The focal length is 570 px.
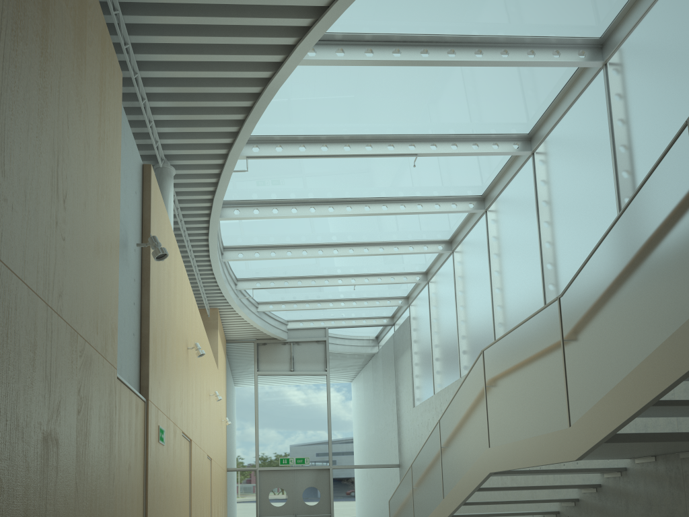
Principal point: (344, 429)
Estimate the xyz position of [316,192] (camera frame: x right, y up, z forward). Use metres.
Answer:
(-0.44, 3.71, 8.96)

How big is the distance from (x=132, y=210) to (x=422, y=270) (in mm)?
9248

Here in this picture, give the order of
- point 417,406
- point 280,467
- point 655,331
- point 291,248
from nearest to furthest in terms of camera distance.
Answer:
1. point 655,331
2. point 291,248
3. point 417,406
4. point 280,467

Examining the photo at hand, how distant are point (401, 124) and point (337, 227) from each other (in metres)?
3.03

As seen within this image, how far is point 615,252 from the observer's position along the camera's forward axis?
3645mm

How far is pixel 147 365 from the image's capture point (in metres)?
4.71

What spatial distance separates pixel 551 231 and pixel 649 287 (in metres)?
4.67

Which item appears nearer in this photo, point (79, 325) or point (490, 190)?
point (79, 325)

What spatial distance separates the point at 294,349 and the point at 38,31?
13.5 m

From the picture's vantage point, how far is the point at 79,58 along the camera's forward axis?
2950 mm

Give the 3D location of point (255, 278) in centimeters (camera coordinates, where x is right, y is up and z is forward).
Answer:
(-193, 328, 1239)

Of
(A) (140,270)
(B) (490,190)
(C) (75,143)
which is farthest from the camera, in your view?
(B) (490,190)

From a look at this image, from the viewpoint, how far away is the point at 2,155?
2044mm

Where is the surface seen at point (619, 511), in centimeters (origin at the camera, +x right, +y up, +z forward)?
(295, -88, 614)

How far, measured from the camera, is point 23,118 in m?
2.23

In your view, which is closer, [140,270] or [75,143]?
[75,143]

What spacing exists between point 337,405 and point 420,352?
3.13m

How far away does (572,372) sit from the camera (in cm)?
417

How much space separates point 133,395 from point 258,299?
10057mm

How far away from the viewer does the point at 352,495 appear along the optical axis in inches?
614

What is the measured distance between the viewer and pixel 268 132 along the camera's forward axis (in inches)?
287

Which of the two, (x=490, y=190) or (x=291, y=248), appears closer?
(x=490, y=190)

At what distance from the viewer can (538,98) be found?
282 inches
